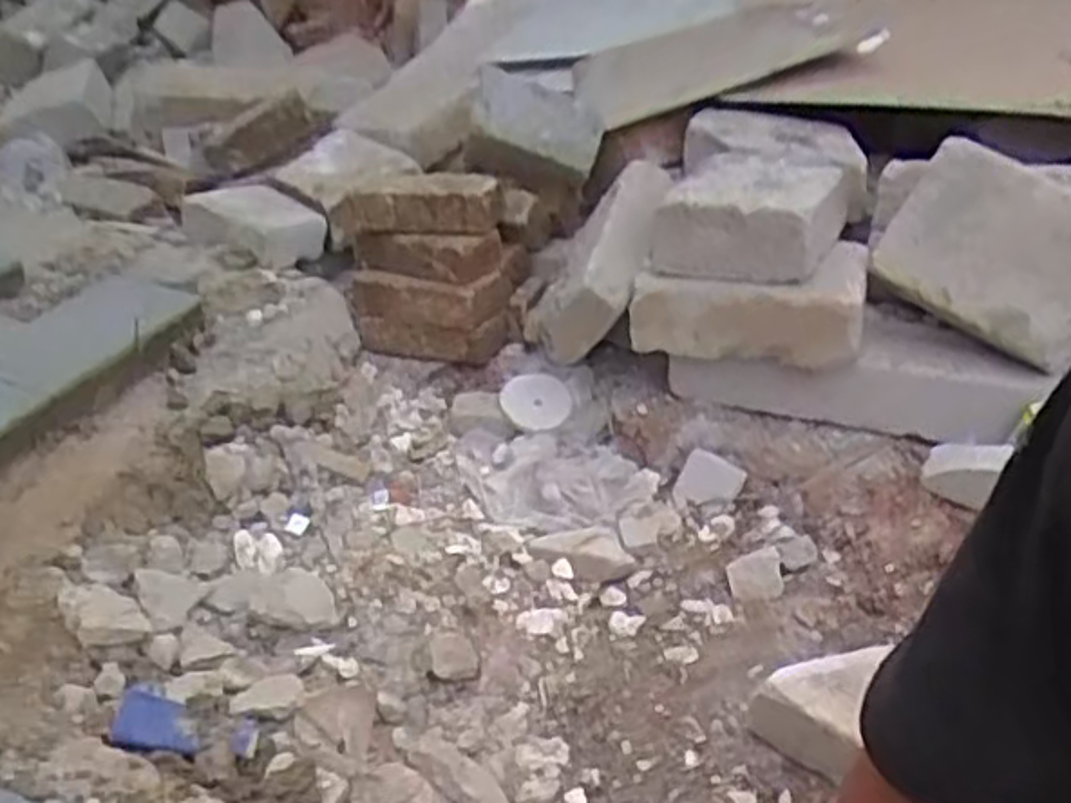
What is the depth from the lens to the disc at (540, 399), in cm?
152.0
